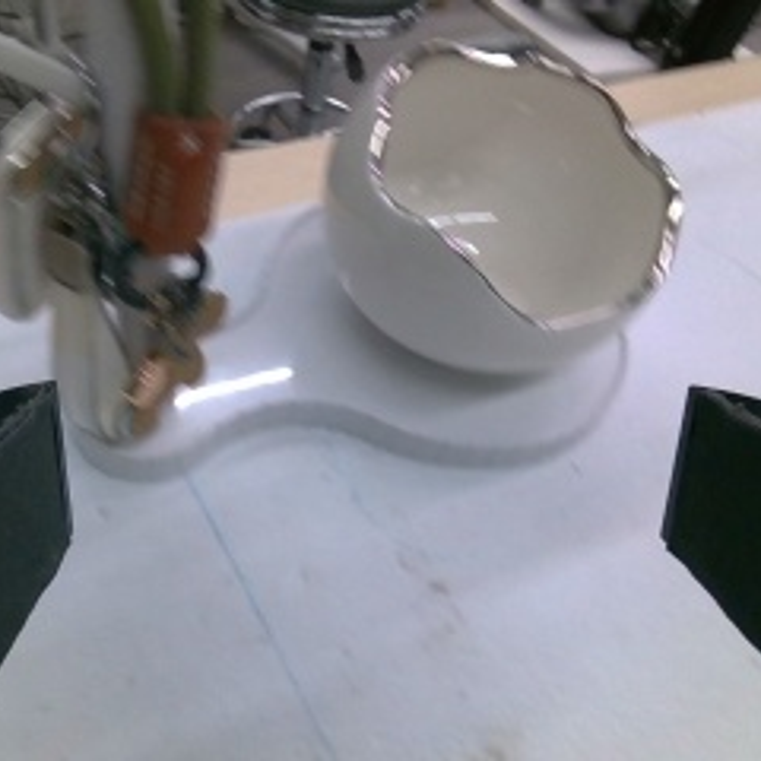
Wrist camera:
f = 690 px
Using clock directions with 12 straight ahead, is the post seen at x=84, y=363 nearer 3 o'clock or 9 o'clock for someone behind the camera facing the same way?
9 o'clock

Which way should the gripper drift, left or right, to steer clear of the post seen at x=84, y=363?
right

